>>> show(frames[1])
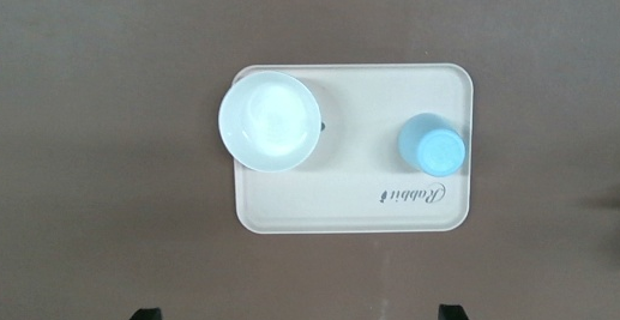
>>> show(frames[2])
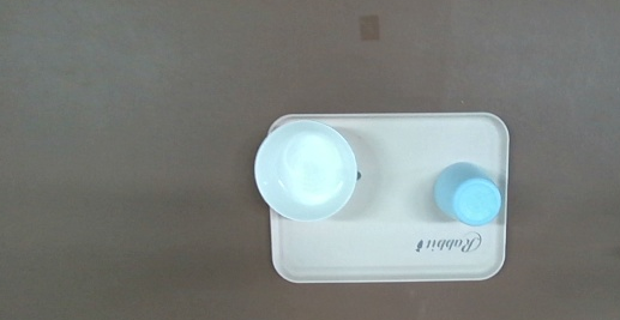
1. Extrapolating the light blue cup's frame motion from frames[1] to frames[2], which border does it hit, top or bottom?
Bottom.
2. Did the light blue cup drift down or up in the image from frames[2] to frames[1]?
Up.
